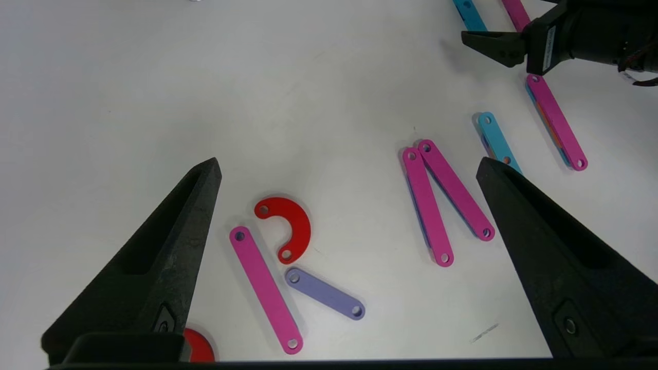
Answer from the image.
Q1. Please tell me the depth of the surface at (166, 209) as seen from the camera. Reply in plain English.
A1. It's roughly 9.8 centimeters from the lens.

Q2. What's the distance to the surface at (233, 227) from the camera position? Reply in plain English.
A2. Around 32.8 centimeters.

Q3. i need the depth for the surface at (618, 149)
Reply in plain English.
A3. 40.5 centimeters.

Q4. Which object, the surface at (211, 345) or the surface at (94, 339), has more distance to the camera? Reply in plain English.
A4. The surface at (211, 345).

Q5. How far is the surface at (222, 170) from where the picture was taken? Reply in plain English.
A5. About 33.4 centimeters from the camera.

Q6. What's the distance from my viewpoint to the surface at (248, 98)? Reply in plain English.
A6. It's roughly 34.8 centimeters from the lens.

